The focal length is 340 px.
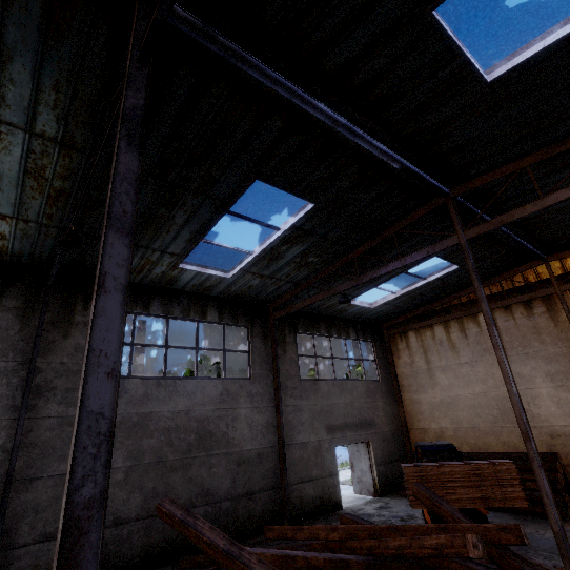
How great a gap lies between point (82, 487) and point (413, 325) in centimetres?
1765

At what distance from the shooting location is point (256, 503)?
11295mm

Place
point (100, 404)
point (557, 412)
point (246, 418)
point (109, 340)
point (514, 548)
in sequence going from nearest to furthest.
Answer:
point (100, 404) < point (109, 340) < point (514, 548) < point (246, 418) < point (557, 412)

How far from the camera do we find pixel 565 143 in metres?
7.31

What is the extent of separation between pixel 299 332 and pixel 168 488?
768 centimetres

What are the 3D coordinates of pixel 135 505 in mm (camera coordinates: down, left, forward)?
(5913, 4045, 9081)

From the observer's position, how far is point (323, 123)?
6.56m

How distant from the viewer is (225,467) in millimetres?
11013

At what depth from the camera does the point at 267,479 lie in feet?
38.9

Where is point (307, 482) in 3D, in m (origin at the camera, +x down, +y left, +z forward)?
(7.33, -0.82, 12.84)

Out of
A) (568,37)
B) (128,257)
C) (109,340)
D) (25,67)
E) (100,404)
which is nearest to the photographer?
(100,404)

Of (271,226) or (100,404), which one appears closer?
(100,404)

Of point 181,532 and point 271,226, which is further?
point 271,226

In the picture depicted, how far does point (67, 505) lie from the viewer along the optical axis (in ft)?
6.95

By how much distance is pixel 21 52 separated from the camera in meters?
4.59

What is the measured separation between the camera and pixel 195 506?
10047 millimetres

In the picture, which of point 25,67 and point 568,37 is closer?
point 25,67

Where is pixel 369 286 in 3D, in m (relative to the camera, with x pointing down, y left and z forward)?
(0.04, -3.52, 14.26)

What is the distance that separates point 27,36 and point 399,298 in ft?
49.7

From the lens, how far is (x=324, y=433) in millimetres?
14122

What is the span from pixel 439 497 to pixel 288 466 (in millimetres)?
7005

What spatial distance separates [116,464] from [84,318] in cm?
414

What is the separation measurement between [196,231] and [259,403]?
697cm
